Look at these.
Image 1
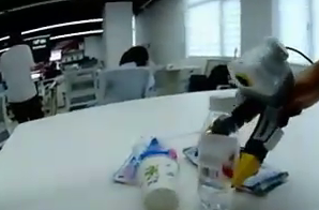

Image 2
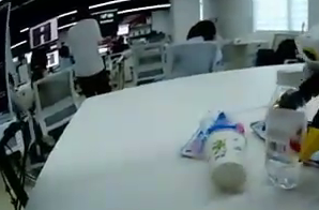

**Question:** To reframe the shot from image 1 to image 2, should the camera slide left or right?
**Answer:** left

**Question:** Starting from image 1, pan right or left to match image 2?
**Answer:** left

